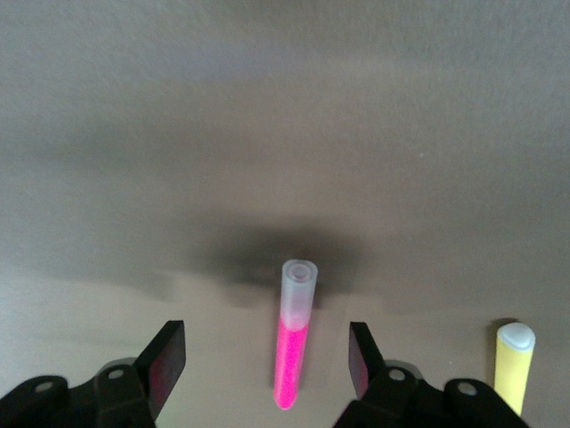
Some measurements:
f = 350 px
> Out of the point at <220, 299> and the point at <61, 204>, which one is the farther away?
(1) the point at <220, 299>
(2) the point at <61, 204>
1
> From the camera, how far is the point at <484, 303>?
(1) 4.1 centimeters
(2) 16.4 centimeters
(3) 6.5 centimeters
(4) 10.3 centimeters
2
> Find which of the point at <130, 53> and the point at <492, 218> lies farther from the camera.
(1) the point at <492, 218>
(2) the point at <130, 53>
1
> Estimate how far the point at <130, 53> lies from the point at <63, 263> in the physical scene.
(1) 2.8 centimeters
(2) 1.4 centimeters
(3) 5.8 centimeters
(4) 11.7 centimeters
4
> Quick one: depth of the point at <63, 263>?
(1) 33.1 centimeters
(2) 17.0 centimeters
2
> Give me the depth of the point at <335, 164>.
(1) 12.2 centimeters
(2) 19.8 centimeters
1
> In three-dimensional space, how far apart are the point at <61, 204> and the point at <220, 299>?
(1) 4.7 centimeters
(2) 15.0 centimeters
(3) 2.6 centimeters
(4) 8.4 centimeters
4
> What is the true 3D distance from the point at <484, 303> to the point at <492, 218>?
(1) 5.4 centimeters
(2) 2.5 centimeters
1
